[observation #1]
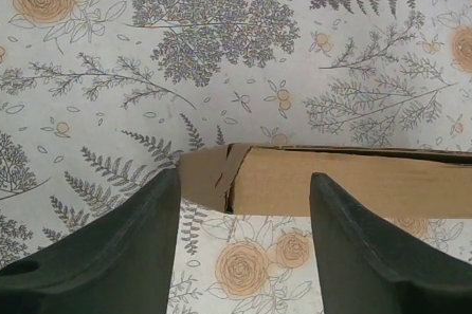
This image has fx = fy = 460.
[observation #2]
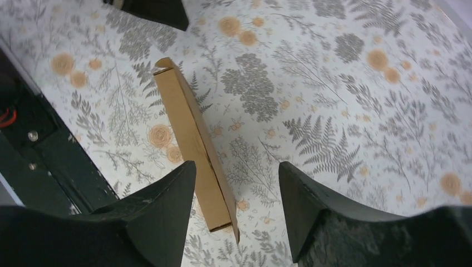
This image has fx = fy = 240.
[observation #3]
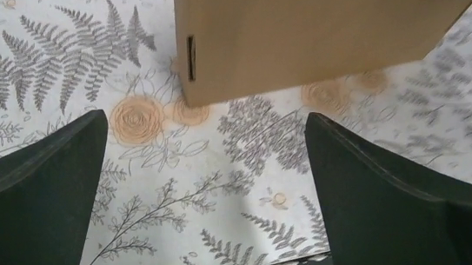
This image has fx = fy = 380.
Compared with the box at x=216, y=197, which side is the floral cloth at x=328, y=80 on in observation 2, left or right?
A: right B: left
A
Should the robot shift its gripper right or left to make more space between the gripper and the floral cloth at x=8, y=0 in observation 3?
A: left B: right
B
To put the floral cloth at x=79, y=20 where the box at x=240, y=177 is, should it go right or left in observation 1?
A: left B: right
B
